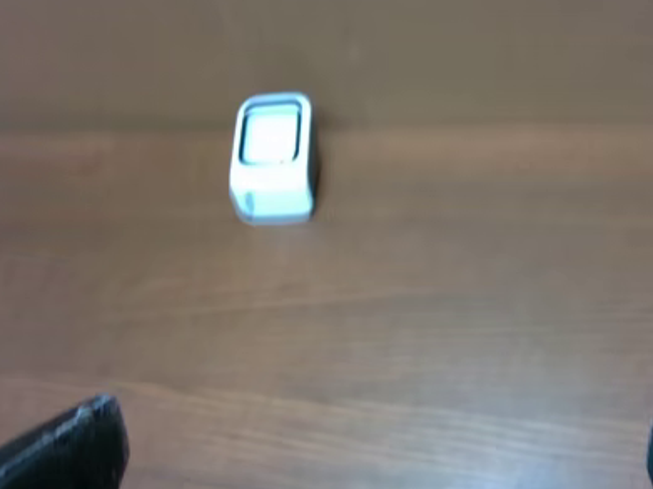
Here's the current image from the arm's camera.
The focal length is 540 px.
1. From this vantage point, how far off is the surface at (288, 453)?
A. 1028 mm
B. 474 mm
B.
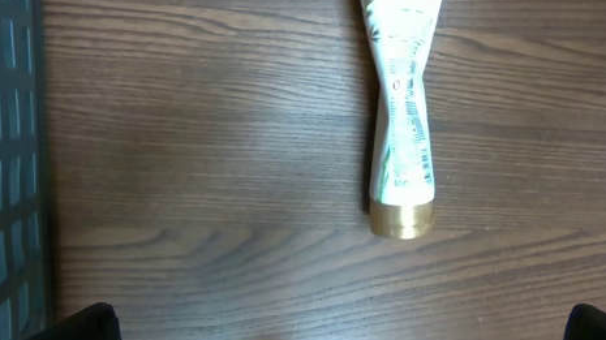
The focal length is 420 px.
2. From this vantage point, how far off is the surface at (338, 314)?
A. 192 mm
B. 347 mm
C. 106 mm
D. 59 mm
B.
